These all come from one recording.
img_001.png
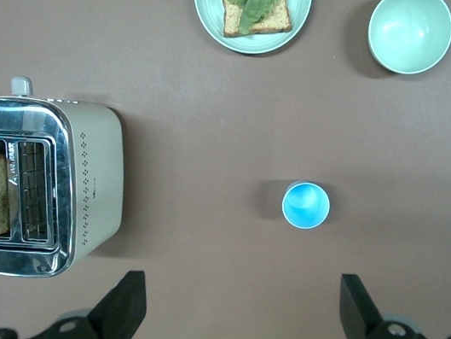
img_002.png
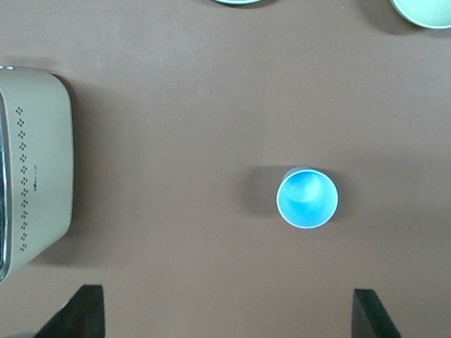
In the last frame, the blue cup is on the right.
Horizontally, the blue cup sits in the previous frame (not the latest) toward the right.
